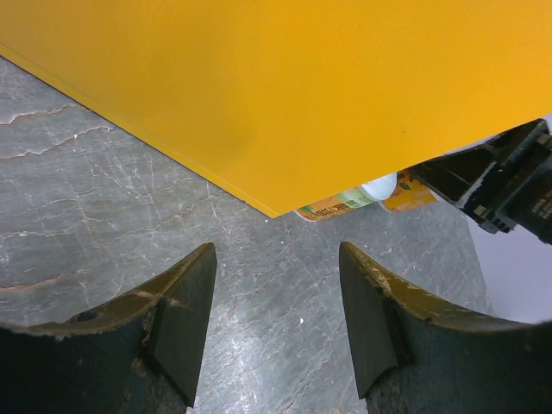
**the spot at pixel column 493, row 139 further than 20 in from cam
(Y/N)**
N

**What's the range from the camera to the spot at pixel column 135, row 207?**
The camera is 23.0 cm from the spot at pixel column 135, row 207.

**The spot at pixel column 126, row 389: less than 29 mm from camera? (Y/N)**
N

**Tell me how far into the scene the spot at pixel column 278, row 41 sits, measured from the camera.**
Maybe 16.2 cm.

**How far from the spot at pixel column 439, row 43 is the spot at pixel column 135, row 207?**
I get 20.3 cm.

